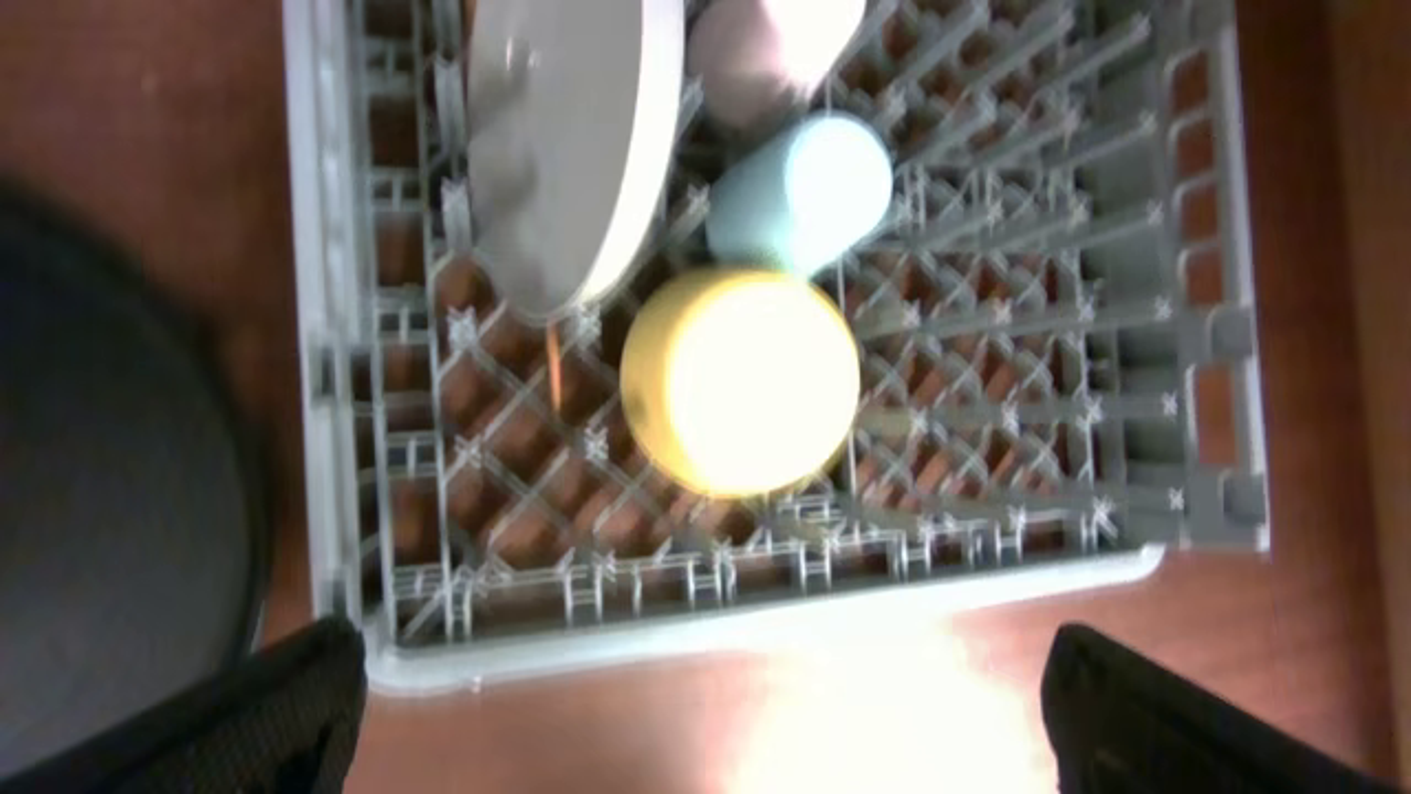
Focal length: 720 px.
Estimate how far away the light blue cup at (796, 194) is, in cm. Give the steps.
True size ≈ 6.7 cm
Edge pixels: (761, 144), (839, 256)
Size in pixels = √((839 - 761)² + (256 - 144)²) = 136 px
Depth = focal length × true size / size in pixels = 720 × 6.7 / 136 = 35.5 cm
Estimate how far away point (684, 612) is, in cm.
39.6
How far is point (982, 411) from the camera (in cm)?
44.8
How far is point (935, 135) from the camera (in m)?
0.445
